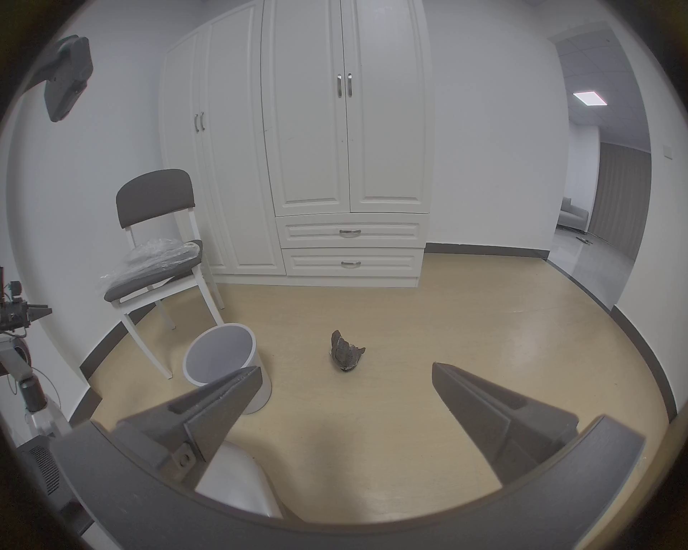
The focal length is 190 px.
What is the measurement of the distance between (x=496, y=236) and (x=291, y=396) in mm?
1894

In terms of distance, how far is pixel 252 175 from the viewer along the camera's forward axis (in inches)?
32.56

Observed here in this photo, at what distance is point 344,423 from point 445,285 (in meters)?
0.967

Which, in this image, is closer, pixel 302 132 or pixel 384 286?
pixel 302 132

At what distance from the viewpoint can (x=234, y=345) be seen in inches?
21.74

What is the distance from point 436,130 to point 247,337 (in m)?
1.639

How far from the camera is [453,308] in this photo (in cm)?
89.7

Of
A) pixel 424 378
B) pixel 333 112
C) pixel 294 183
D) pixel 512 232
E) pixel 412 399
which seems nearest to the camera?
pixel 412 399

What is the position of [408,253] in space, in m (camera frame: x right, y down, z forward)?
(0.345, -0.117, 0.968)

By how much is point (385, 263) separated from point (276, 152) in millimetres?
803

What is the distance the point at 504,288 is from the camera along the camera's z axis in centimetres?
101.3

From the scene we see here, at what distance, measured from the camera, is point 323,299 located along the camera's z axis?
1033 millimetres

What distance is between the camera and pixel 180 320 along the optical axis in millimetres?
868

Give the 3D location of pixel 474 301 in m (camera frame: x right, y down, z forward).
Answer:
(0.747, 0.148, 0.933)

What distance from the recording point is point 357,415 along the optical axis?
19.53 inches

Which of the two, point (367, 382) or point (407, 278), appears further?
point (407, 278)

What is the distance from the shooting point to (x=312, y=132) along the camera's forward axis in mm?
712

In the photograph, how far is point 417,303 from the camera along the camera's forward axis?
96.1cm

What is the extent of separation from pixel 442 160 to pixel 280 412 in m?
1.714

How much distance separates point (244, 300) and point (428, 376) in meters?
1.043

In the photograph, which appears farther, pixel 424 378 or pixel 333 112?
pixel 333 112

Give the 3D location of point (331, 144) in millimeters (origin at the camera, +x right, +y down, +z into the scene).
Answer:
(-60, -593, 736)

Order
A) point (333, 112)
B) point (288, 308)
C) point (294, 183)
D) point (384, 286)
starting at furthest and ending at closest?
point (384, 286), point (288, 308), point (294, 183), point (333, 112)
